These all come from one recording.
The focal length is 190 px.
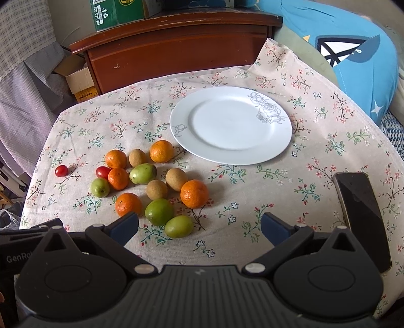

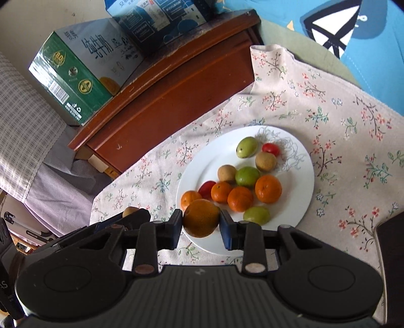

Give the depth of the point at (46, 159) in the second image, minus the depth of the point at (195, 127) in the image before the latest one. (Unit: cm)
17.6 cm

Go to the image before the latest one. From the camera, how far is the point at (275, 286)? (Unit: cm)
4.7 cm

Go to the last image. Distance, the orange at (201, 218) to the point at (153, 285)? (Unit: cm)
8.3 cm

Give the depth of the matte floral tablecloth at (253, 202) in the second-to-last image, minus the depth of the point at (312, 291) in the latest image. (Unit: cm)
18.2 cm

